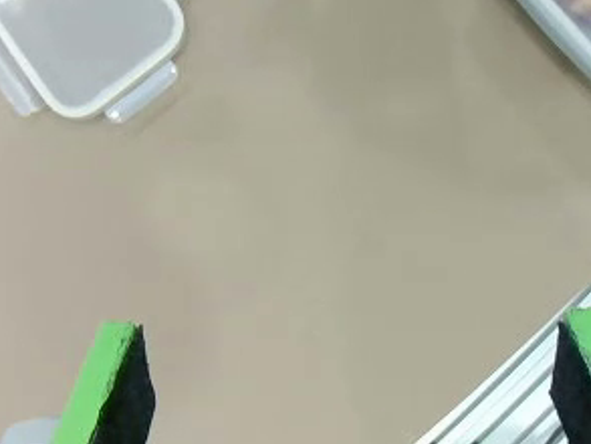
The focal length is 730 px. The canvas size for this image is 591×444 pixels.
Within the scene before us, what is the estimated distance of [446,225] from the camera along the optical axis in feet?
1.821

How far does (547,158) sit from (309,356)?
243mm

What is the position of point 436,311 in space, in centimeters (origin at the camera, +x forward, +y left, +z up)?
(55.1, -10.7, -7.0)

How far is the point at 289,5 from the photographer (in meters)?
0.564

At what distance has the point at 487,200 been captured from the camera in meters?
0.556

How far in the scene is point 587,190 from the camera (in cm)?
55.8

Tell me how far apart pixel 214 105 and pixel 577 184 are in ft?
0.971

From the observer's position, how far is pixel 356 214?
55.5cm

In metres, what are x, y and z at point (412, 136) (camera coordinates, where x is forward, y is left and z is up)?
(0.559, -0.091, 0.066)

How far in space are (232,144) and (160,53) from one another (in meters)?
0.091

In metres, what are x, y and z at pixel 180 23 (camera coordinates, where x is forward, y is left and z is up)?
(0.555, 0.092, 0.154)

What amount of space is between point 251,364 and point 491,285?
0.634 feet

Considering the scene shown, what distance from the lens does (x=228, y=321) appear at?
0.550 meters

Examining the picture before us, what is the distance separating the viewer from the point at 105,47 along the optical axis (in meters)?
0.555

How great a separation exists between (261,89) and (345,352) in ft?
0.693

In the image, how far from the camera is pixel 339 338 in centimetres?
55.0

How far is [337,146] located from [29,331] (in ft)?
0.929

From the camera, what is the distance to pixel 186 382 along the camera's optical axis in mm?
548
